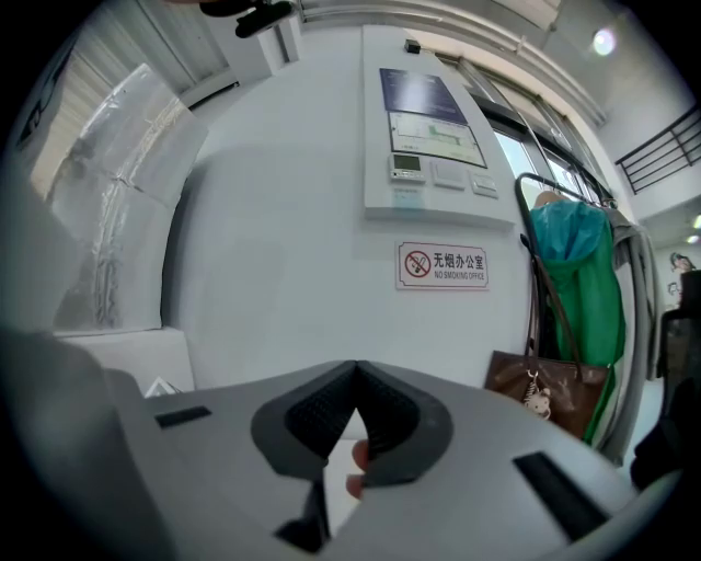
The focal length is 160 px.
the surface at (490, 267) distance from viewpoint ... 36.5 cm.
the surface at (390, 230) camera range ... 38.8 cm.
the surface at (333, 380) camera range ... 8.0 cm.
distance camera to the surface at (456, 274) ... 36.8 cm.
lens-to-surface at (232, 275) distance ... 37.5 cm.
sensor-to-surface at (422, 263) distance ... 37.4 cm.
